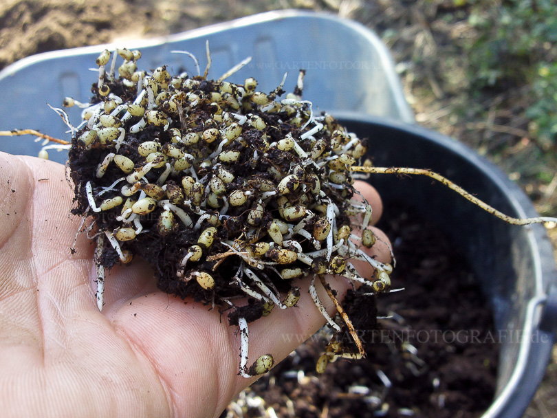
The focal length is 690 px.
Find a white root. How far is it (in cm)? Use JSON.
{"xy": [100, 272], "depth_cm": 20.5}
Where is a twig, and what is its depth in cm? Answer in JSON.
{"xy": [343, 316], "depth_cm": 20.8}
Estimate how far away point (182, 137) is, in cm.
20.4
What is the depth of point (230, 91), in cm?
21.9
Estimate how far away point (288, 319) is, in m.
0.213
